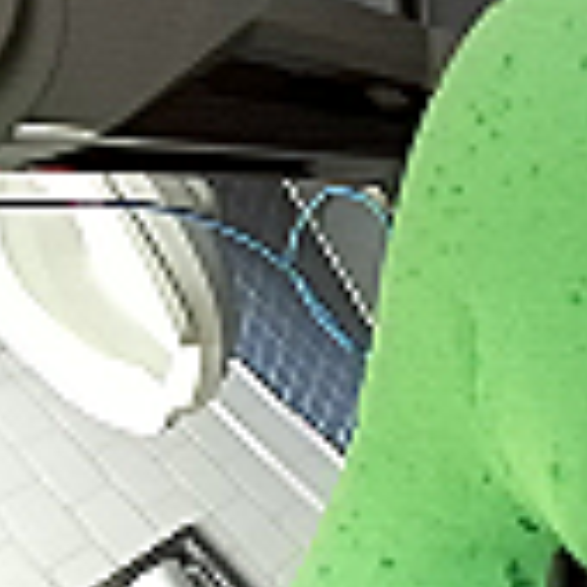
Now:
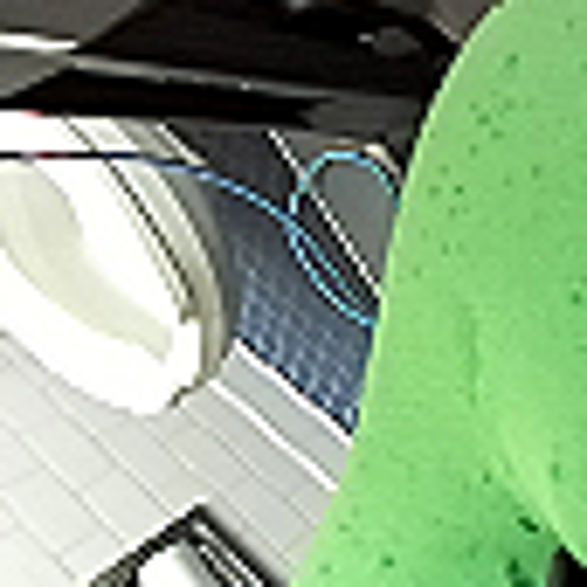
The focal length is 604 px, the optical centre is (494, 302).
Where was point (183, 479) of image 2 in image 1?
[175, 499]
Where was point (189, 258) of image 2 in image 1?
[189, 280]
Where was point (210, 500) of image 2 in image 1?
[200, 521]
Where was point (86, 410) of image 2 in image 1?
[82, 426]
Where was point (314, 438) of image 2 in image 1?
[307, 459]
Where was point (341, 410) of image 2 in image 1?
[334, 431]
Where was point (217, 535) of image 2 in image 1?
[207, 554]
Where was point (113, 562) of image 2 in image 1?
[106, 576]
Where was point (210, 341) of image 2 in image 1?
[210, 364]
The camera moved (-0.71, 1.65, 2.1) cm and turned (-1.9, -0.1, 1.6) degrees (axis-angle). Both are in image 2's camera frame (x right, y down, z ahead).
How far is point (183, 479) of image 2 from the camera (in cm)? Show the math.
In image 1: (175, 499)
Lens distortion: small
Without the rotation = (175, 499) rotated by (1.9, 0.1, -1.6) degrees = (185, 486)
Parallax in y = 486 − 479 = 7 px, too small to triangulate
Estimated depth ≈ 113.9 cm
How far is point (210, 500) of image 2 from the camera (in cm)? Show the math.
In image 1: (200, 521)
Lens distortion: small
Without the rotation = (200, 521) rotated by (1.9, 0.1, -1.6) degrees = (211, 506)
Parallax in y = 506 − 500 = 6 px, too small to triangulate
Estimated depth ≈ 112.6 cm
